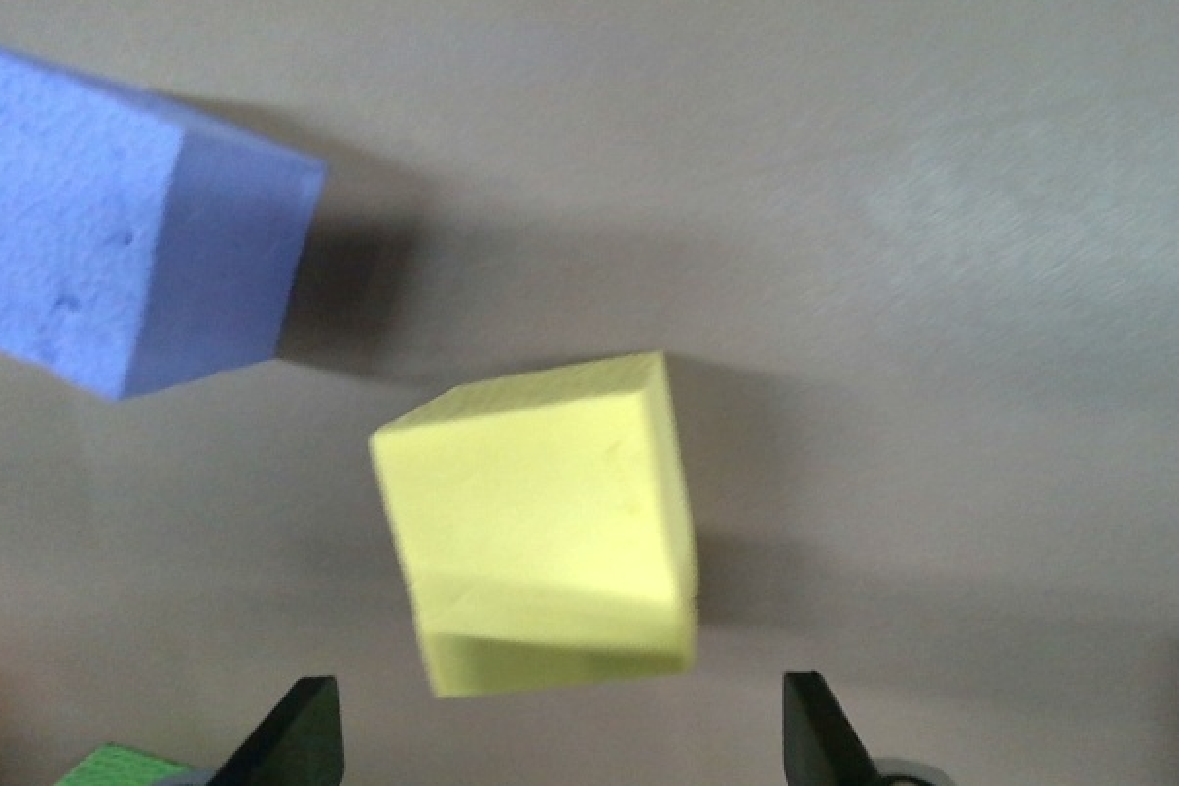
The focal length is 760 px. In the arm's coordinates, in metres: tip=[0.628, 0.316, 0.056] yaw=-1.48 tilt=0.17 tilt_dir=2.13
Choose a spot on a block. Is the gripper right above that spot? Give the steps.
Block: at (148, 224)
Going straight down, the gripper lands at: (564, 685)
Error right in the picture ≈ -0.083 m
Error up in the picture ≈ 0.099 m
Picture right, in the arm's axes = (cos(yaw), sin(yaw)) = (cos(-1.48), sin(-1.48)) = (0.091, -0.996)
Picture up, in the arm's axes = (-sin(yaw), cos(yaw)) = (0.996, 0.091)
Move = error right × picture right + error up × picture up = -0.083 × (0.091, -0.996) + 0.099 × (0.996, 0.091) = (0.091, 0.092) m
Goal = tip + move = (0.628, 0.316) + (0.091, 0.092) = (0.719, 0.408) m
Distance to move = √(0.091² + 0.092²) = 0.129 m
Lined up (within 0.02 m)? 0.129 ≥ 0.02, so no
